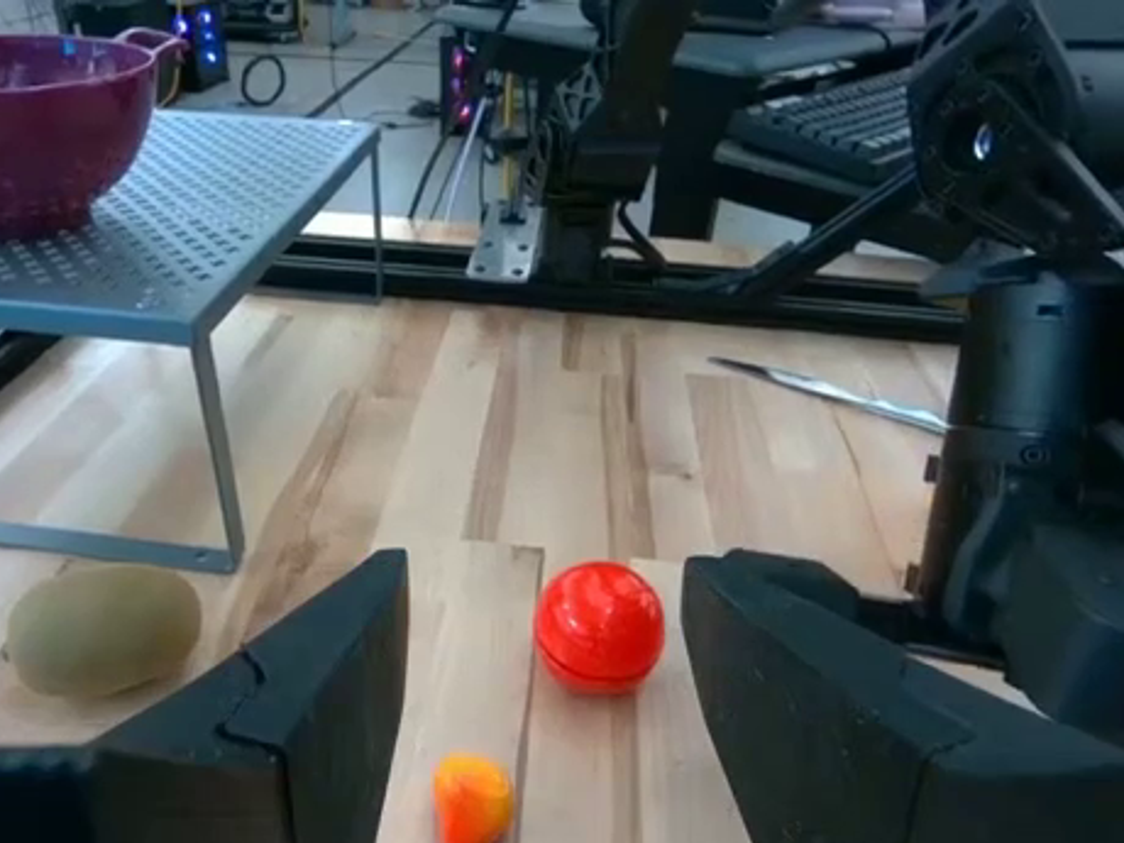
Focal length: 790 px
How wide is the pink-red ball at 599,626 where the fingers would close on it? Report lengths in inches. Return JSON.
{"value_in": 2.1}
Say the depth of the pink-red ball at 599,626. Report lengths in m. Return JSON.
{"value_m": 0.314}
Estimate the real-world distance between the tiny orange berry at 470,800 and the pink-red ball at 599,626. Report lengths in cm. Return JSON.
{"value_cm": 8.5}
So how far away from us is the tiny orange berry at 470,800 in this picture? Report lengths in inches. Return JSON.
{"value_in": 10.5}
